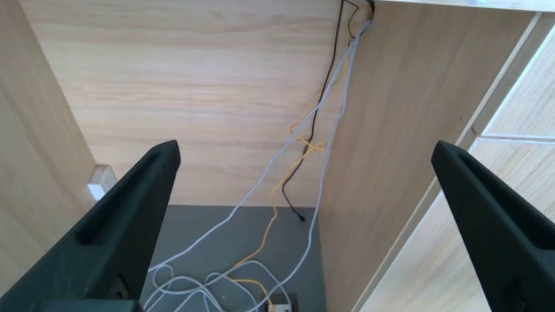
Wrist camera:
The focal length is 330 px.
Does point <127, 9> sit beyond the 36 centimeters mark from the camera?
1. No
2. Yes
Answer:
2. Yes
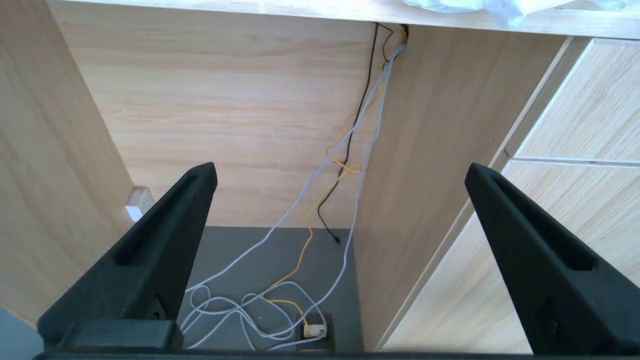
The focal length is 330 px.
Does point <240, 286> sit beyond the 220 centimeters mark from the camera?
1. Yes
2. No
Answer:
2. No
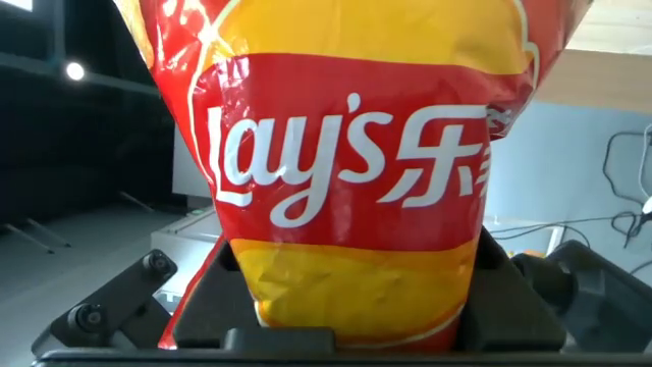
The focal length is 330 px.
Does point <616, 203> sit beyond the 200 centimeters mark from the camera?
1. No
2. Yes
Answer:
1. No
